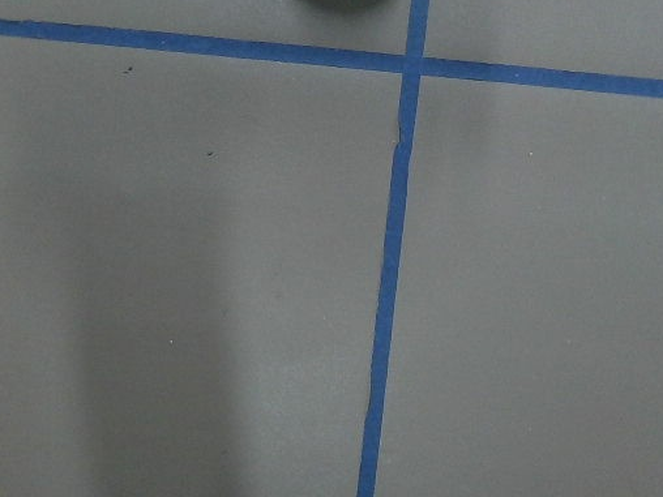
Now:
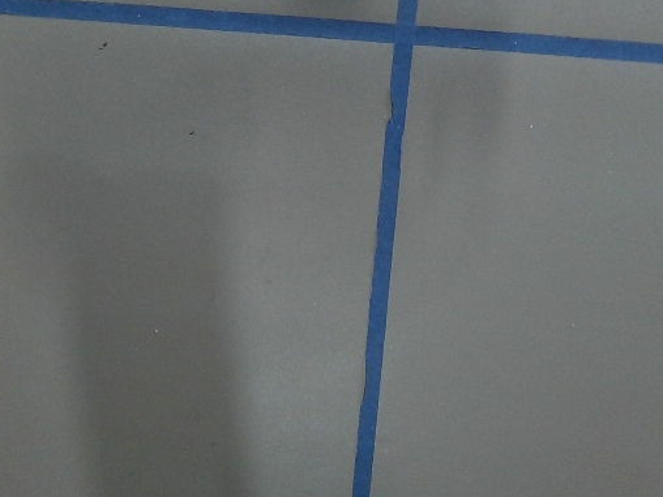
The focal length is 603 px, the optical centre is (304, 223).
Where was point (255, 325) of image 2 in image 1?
[266, 337]
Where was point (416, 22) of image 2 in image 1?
[424, 54]
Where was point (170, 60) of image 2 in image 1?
[191, 85]
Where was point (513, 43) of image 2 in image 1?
[514, 75]
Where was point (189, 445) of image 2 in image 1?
[200, 453]
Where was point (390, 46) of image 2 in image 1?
[399, 76]
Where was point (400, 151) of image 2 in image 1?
[406, 175]
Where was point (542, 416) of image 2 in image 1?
[538, 429]
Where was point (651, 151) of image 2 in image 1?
[643, 179]
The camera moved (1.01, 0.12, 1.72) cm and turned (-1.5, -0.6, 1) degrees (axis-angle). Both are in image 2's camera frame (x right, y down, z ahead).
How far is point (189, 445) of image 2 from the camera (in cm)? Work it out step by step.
Same point in image 1: (200, 453)
Lens distortion: small
Without the rotation = (200, 453) rotated by (1.5, 0.6, -1) degrees = (211, 436)
Disparity in x = 211 - 189 = 22 px
Pixels from centre = 211 - 304 = -93 px
Depth = (focal length * move right - pixels from centre * move ahead) / disparity = (603 * 1.01 - (-93) * 1.72) / 22 = (609.03 - (-159.96)) / 22 = 768.99 / 22 = 35.0 cm
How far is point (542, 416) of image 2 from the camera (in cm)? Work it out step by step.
Same point in image 1: (538, 429)
Lens distortion: small
Without the rotation = (538, 429) rotated by (1.5, 0.6, -1) degrees = (547, 408)
Disparity in y = 408 - 416 = -8 px, too small to triangulate
Depth ≈ 33.9 cm
